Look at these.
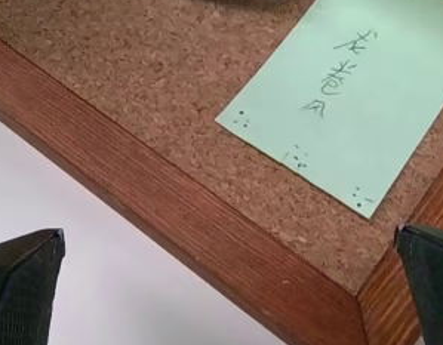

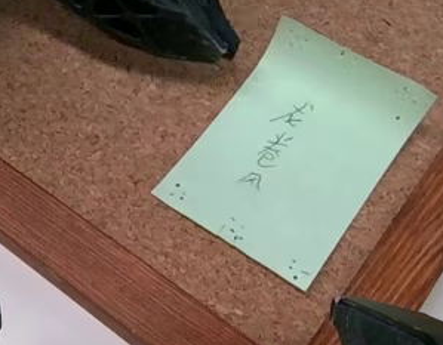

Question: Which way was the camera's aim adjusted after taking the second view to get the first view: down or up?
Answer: down

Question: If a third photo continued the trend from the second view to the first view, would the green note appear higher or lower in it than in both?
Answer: higher

